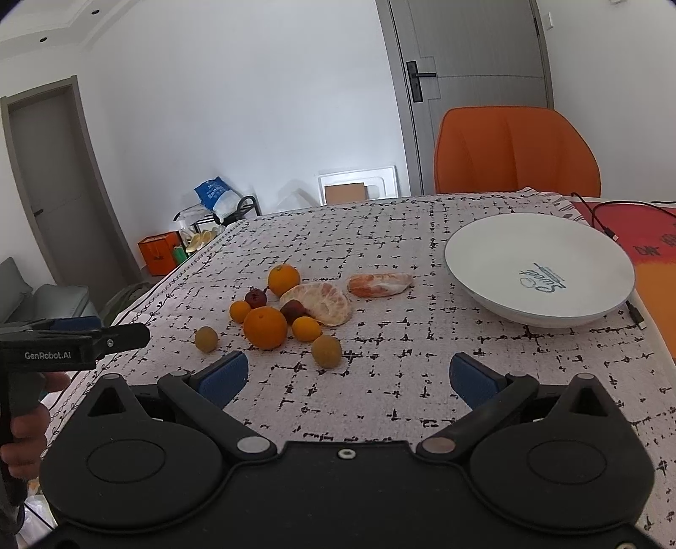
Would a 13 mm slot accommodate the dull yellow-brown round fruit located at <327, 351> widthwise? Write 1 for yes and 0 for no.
0
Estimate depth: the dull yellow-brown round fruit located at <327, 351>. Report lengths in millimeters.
~247 mm
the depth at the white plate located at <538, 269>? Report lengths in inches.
~12 in
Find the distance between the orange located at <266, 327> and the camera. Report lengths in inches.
~11 in
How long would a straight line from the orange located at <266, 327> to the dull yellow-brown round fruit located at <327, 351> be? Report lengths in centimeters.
~6 cm
